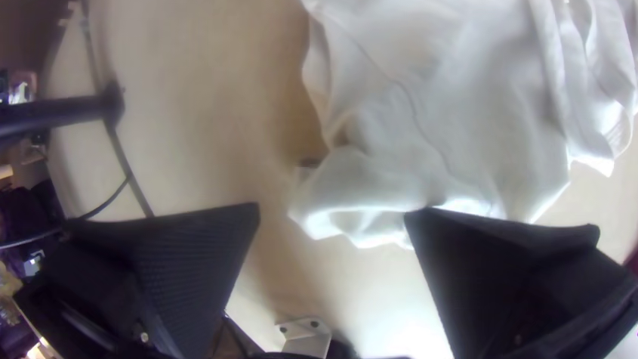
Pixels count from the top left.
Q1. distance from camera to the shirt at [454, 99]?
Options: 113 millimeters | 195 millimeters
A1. 113 millimeters

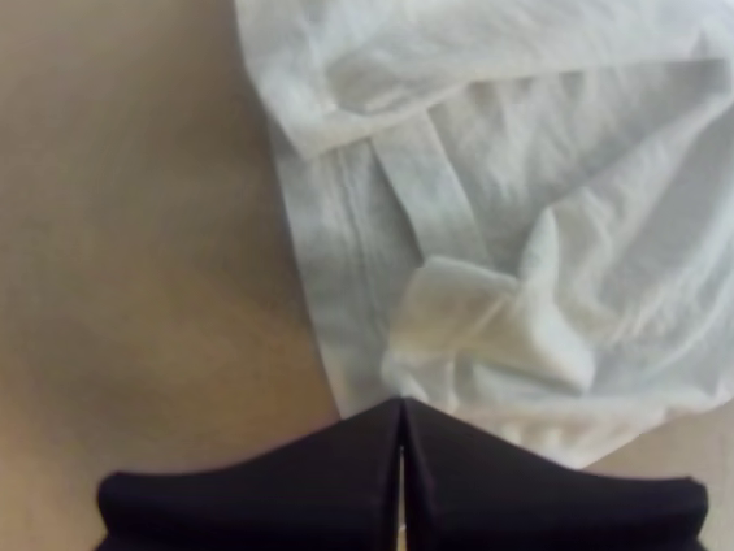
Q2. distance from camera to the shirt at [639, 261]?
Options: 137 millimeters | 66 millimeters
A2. 137 millimeters

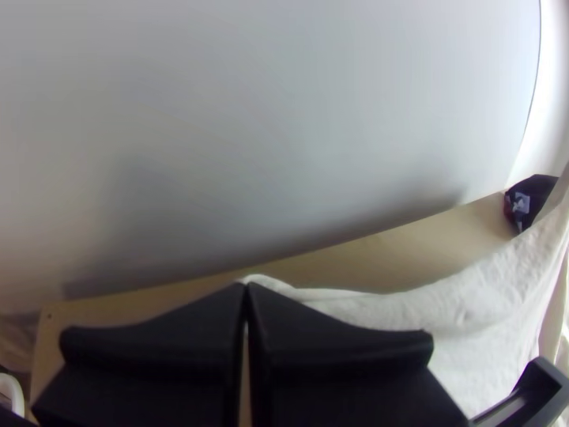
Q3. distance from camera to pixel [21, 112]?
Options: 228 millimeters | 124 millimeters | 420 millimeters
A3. 228 millimeters

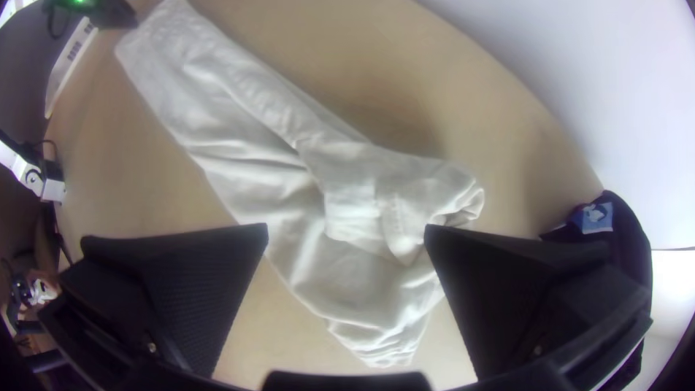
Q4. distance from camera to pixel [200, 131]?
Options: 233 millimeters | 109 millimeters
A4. 233 millimeters

